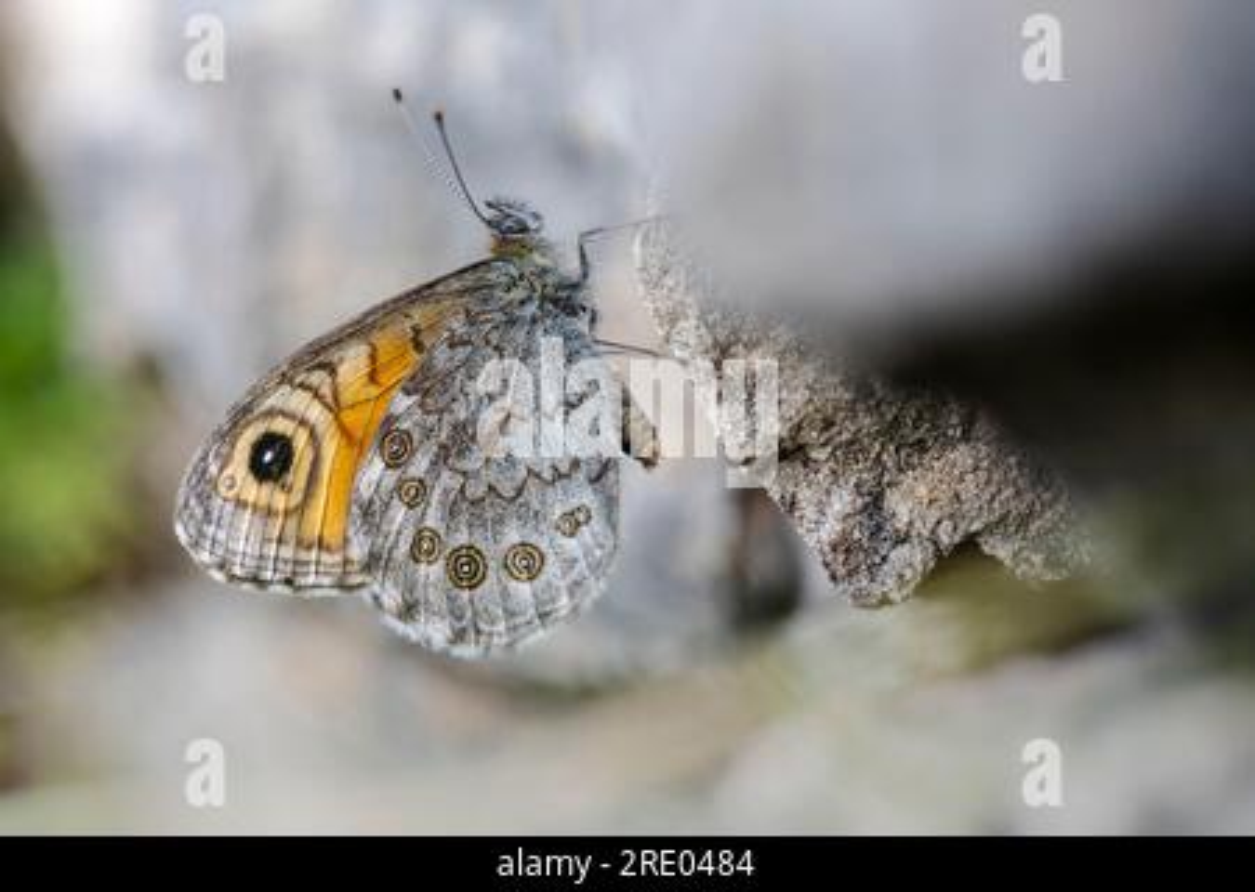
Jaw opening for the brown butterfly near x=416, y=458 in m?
The brown butterfly near x=416, y=458: about 0.026 meters.
